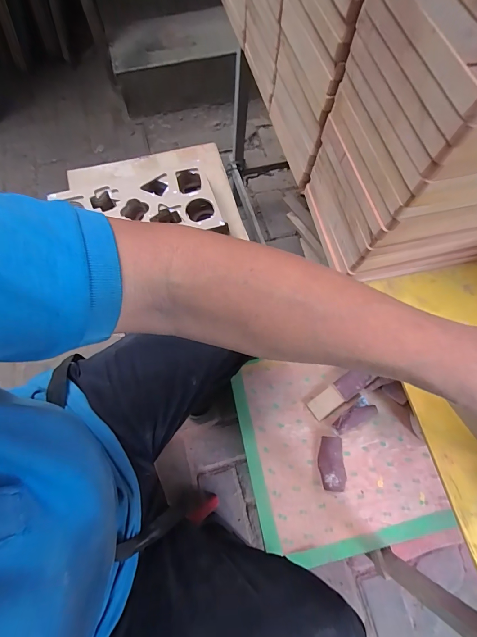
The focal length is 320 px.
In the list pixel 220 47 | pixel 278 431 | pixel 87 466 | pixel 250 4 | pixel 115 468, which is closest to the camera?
pixel 87 466

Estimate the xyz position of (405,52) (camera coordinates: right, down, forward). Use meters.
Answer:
(0.111, -0.176, 0.211)

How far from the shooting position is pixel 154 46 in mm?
1217

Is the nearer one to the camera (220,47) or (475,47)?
(475,47)

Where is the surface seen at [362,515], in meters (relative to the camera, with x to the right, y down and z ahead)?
(0.242, 0.383, 0.620)

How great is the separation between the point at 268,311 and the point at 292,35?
35.6 cm

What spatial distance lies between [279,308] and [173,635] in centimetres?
41.9

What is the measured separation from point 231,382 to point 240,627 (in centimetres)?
39.7

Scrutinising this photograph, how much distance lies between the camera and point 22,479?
0.801ft

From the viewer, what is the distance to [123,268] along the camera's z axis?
0.614ft

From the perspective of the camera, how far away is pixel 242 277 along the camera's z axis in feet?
0.63

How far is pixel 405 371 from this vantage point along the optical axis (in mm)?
200

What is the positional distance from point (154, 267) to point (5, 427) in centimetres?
16.9

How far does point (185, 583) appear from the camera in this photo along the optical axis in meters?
0.41

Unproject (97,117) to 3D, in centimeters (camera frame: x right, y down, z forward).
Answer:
(-60.3, -86.2, 136.5)

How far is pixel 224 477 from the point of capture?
0.84 meters

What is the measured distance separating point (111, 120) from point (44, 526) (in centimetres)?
150.3

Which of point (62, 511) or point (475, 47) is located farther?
point (62, 511)

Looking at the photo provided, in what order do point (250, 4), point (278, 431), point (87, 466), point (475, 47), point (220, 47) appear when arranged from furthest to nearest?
point (220, 47) > point (278, 431) > point (250, 4) > point (87, 466) > point (475, 47)

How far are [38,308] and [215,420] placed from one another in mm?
768

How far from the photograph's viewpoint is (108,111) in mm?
1304

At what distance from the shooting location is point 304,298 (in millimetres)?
198

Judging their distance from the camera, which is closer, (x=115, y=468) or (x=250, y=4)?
(x=115, y=468)
